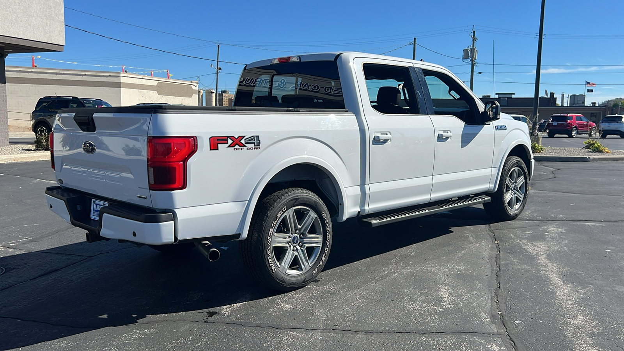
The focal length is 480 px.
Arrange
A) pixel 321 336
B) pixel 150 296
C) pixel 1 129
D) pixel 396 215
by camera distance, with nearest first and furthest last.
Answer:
pixel 321 336, pixel 150 296, pixel 396 215, pixel 1 129

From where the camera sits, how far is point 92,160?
3898 millimetres

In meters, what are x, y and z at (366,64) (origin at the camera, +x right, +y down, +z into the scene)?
(0.55, -1.13, 4.93)

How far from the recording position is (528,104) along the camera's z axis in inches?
2874

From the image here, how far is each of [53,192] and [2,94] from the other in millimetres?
14234

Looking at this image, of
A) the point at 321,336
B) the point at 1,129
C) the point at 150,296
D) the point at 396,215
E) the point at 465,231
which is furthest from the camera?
the point at 1,129

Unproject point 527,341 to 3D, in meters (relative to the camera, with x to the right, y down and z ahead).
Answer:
(1.46, 1.12, 3.28)

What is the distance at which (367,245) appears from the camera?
18.3ft

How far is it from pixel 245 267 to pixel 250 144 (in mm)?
1034

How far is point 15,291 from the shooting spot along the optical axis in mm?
4242

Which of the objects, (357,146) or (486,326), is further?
(357,146)

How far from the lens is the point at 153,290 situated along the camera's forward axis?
13.9 ft

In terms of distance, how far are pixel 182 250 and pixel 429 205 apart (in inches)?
111

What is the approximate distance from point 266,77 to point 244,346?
3239 millimetres

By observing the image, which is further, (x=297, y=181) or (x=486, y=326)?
(x=297, y=181)

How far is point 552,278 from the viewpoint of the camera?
4.48 m

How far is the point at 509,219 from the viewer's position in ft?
22.1

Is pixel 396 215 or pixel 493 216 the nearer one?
pixel 396 215

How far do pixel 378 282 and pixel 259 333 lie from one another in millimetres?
1397

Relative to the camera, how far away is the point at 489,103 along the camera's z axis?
19.7ft

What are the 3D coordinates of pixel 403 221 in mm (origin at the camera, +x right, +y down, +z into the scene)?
(1305, 651, 6883)

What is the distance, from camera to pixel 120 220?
11.4 feet

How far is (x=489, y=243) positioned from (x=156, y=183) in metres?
3.99
